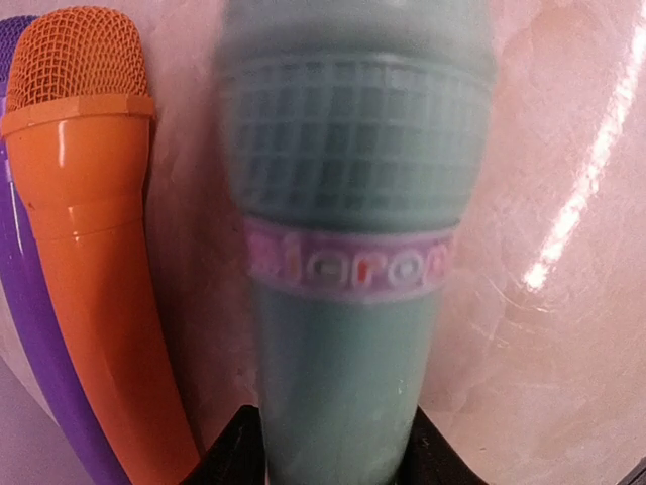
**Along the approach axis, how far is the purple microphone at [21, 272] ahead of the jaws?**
About 19 millimeters

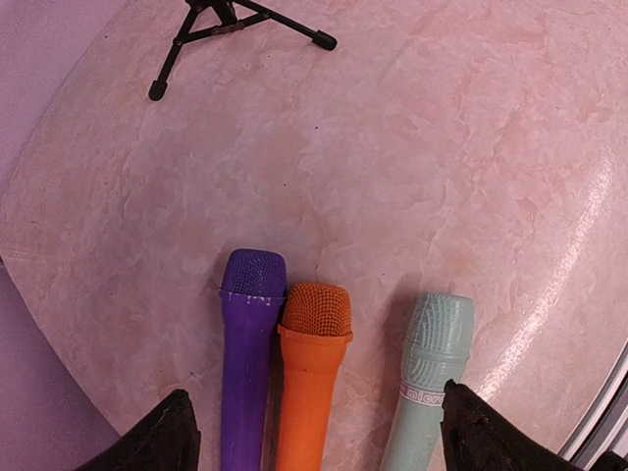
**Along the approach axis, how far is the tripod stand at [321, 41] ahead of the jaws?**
About 260 millimeters

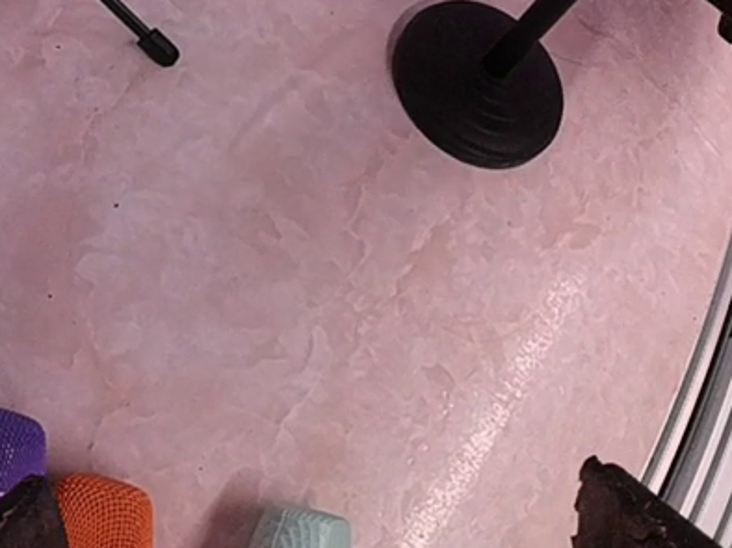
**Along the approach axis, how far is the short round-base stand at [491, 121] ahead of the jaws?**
About 282 millimeters

